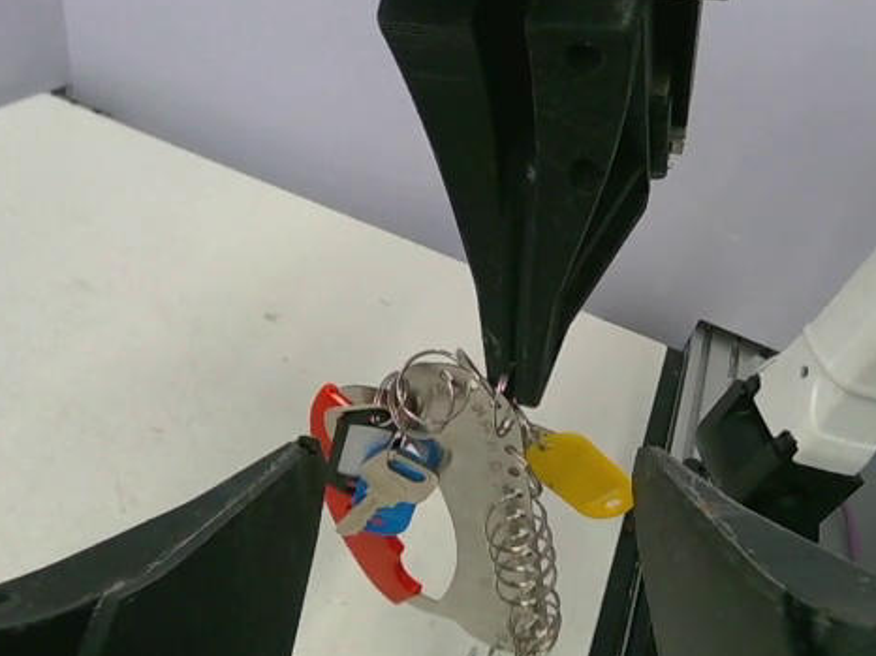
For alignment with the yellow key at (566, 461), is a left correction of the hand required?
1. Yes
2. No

2.

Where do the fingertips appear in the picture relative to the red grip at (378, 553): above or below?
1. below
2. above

2.

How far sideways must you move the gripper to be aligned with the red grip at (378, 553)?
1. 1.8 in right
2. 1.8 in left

2.

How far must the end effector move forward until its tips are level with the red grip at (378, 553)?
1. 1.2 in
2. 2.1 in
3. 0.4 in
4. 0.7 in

2.

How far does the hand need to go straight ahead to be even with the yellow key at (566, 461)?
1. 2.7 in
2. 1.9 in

2.

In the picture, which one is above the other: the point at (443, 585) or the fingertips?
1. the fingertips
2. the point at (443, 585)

1.

